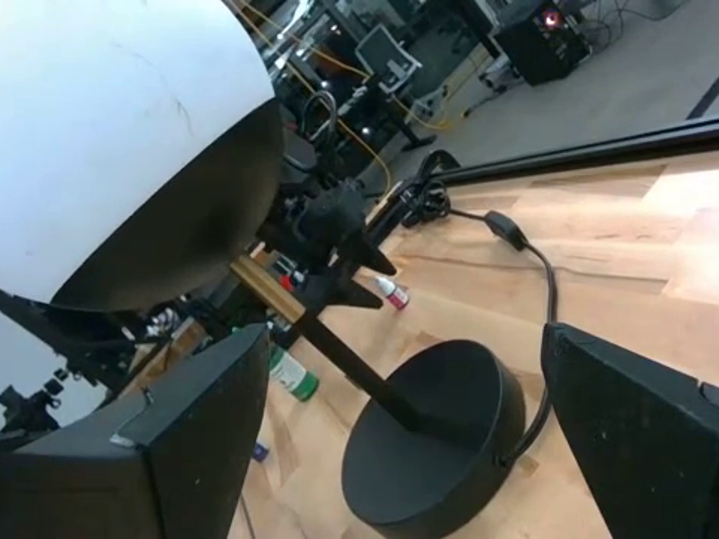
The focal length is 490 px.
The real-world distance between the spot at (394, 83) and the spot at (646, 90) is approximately 238.6 cm.
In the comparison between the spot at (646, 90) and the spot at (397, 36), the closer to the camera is the spot at (646, 90).
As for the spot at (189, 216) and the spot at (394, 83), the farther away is the spot at (394, 83).
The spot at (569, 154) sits 50.1 cm from the camera.
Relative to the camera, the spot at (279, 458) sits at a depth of 53.9 cm.
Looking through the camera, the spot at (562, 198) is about 47.4 cm away.
